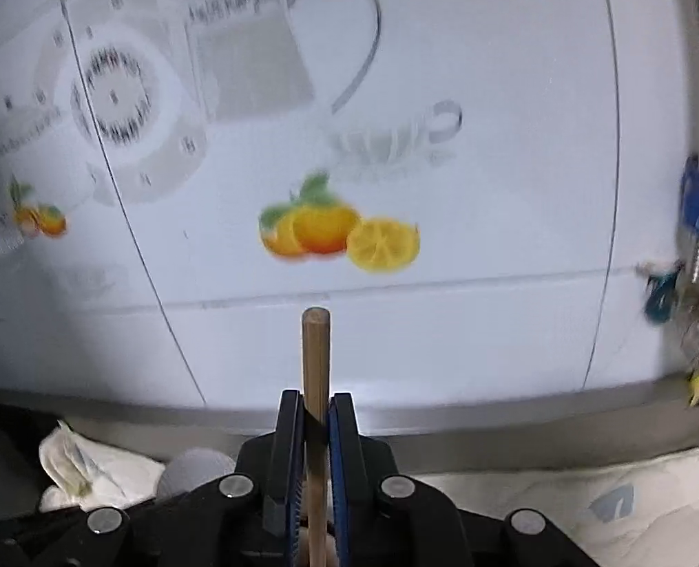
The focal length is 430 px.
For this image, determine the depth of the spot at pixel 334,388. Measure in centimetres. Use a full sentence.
Seen from the camera, the spot at pixel 334,388 lies at a depth of 33.0cm.
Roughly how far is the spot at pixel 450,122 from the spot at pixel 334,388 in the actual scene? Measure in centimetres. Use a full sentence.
The actual distance between the spot at pixel 450,122 and the spot at pixel 334,388 is close to 21.7cm.
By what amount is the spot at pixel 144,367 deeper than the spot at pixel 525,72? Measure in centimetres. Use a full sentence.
The extra depth of the spot at pixel 144,367 over the spot at pixel 525,72 is 14.8cm.
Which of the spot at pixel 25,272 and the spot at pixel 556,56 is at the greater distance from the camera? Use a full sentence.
Between the spot at pixel 25,272 and the spot at pixel 556,56, the more distant from the lens is the spot at pixel 25,272.
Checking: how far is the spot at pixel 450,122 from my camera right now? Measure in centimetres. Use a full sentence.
The estimated depth of the spot at pixel 450,122 from the camera is 21.9cm.
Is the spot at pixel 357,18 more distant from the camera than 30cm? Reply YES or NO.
NO
